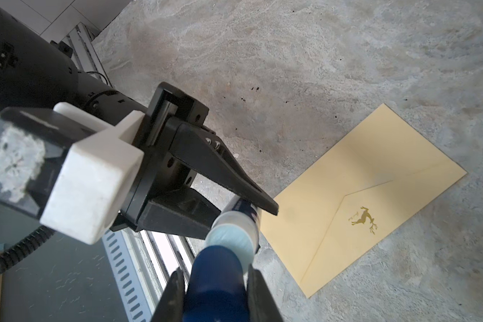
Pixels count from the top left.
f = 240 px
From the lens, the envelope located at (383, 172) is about 11.6 in away.
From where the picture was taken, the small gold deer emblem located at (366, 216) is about 11.4 in away.
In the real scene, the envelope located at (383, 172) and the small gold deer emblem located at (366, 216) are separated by 2.1 in, point to point.
